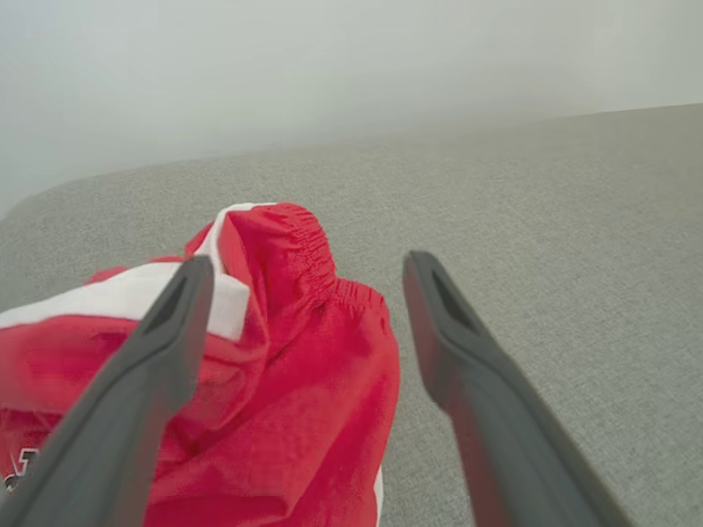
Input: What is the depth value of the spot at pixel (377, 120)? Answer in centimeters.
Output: The spot at pixel (377, 120) has a depth from the camera of 72.9 cm.
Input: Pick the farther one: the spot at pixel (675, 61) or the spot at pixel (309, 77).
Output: Between the spot at pixel (675, 61) and the spot at pixel (309, 77), the greater distance from the camera belongs to the spot at pixel (675, 61).
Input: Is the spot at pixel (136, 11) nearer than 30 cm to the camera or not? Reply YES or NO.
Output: NO.
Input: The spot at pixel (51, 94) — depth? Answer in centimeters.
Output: The image puts the spot at pixel (51, 94) at a depth of 49.0 cm.
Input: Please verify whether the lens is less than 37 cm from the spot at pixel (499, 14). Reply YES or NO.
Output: NO.
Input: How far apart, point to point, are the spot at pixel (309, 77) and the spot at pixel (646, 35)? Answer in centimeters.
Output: Between the spot at pixel (309, 77) and the spot at pixel (646, 35), the distance is 61.6 cm.
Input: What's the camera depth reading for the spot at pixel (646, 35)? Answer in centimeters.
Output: The distance from the camera to the spot at pixel (646, 35) is 86.5 cm.
